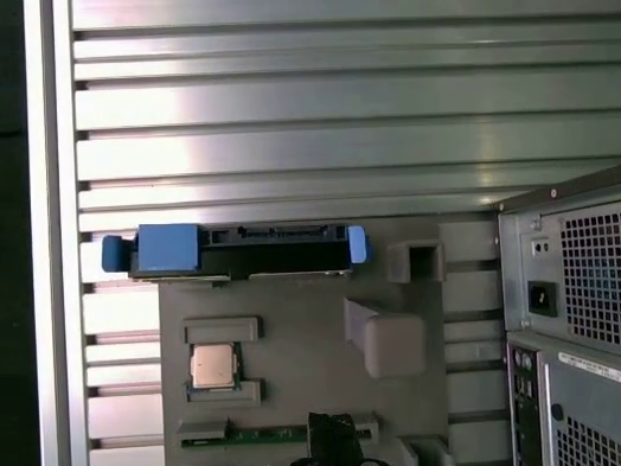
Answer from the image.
> Distance of the spot at (113, 84) from camera < 7 in? Yes or no?
No
> Could you work out the distance between the small square chip at (213, 365) and the spot at (539, 263) in inches? Number only.
10
